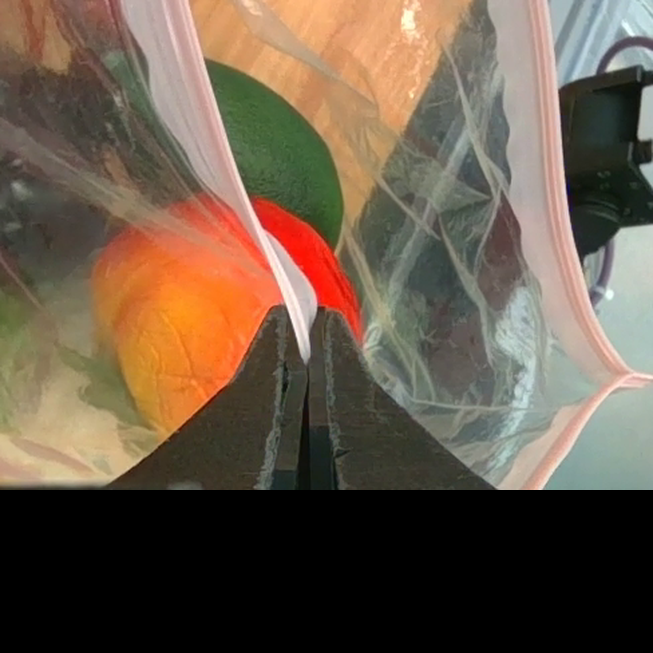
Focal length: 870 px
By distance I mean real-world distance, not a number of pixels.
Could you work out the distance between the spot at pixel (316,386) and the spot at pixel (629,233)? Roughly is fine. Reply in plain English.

I'd say 614 mm.

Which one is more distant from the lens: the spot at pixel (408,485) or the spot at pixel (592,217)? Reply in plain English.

Farther: the spot at pixel (592,217)

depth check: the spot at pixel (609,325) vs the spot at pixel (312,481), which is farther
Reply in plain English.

the spot at pixel (609,325)

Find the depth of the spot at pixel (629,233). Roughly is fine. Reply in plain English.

675 mm from the camera.

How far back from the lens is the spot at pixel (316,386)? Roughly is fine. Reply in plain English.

It's about 109 mm away.

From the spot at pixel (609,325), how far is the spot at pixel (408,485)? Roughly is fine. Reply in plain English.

The distance is about 594 mm.

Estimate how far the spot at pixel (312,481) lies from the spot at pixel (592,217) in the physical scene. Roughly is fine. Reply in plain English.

It comes to 424 mm.

